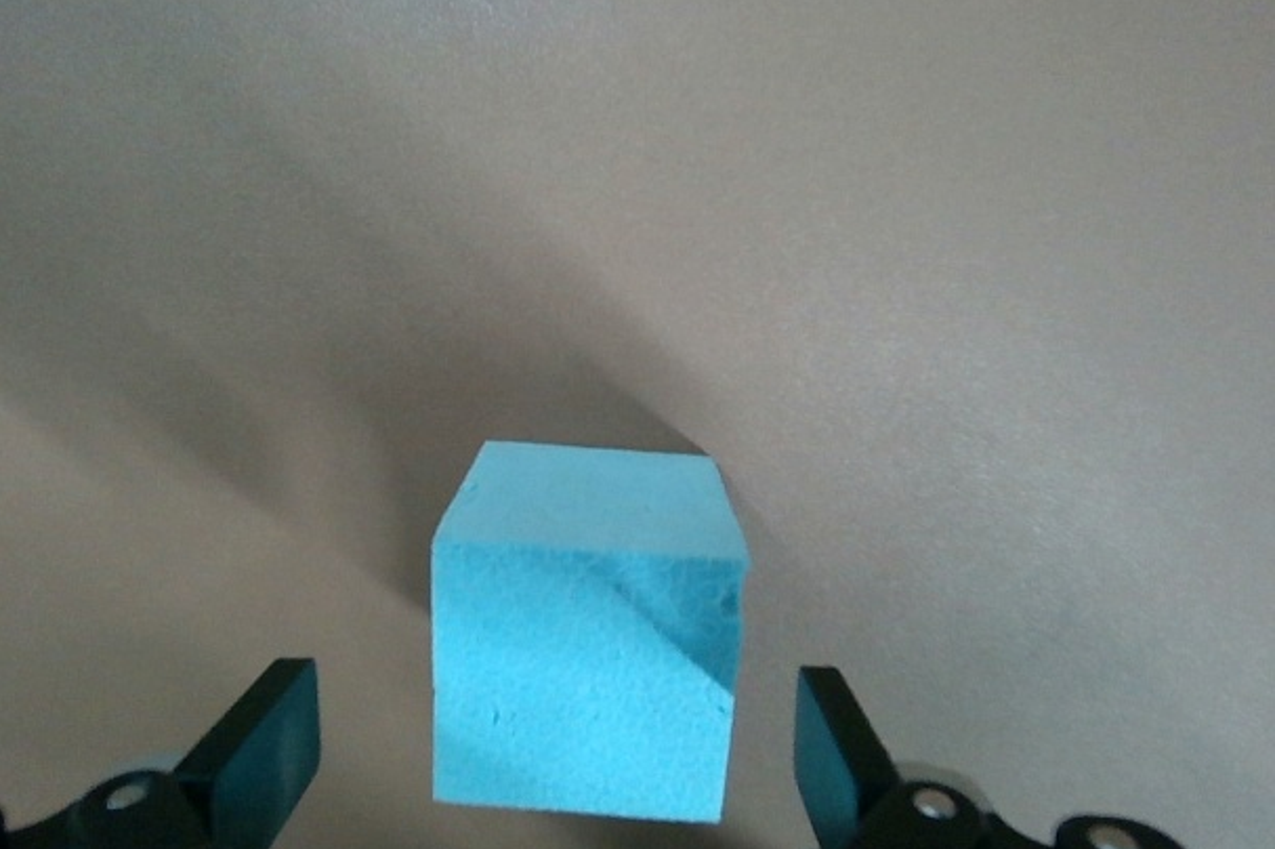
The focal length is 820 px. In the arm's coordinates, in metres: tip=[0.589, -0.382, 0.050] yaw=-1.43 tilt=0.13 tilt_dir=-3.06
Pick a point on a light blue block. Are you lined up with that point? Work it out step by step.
Light blue block: at (587, 654)
Spot straight below the gripper: (558, 708)
Error right in the picture ≈ 0.007 m
Error up in the picture ≈ 0.014 m
Picture right, in the arm's axes = (cos(yaw), sin(yaw)) = (cos(-1.43), sin(-1.43)) = (0.140, -0.990)
Picture up, in the arm's axes = (-sin(yaw), cos(yaw)) = (0.990, 0.140)
Move = error right × picture right + error up × picture up = 0.007 × (0.140, -0.990) + 0.014 × (0.990, 0.140) = (0.015, -0.005) m
Target = tip + move = (0.589, -0.382) + (0.015, -0.005) = (0.604, -0.387) m
Length of the move = √(0.015² + (-0.005)²) = 0.016 m
Lined up (within 0.02 m)? 0.016 < 0.02, so yes
